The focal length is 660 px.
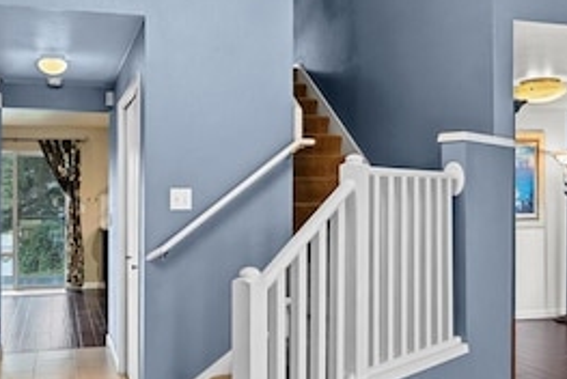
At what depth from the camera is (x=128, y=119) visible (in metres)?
4.69

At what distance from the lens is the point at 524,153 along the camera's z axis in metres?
7.50

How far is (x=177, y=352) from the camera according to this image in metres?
3.56

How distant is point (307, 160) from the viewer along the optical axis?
5024 millimetres

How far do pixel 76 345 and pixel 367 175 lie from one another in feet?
14.1

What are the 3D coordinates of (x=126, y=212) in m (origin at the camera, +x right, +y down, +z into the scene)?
(-1.16, 0.17, 4.73)

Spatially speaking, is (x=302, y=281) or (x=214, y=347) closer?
(x=302, y=281)

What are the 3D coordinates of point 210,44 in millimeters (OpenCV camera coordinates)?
(-417, -802, 3679)

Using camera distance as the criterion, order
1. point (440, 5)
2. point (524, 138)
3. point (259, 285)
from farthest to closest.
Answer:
point (524, 138) → point (440, 5) → point (259, 285)

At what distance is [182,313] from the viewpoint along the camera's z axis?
358 cm

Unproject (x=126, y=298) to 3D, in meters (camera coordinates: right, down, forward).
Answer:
(-1.15, 0.79, 4.65)

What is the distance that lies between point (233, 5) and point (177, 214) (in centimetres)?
122

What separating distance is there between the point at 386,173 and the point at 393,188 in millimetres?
89

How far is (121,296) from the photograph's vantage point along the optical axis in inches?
195

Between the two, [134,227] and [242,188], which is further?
[134,227]

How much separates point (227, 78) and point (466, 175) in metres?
1.41

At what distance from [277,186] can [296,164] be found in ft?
4.31

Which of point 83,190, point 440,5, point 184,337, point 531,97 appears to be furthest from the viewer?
point 83,190

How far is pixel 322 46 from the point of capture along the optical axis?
5.95m

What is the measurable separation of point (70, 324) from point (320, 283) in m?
5.37

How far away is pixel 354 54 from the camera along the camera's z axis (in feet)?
17.3

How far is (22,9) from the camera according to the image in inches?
135

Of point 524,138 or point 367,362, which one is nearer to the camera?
point 367,362
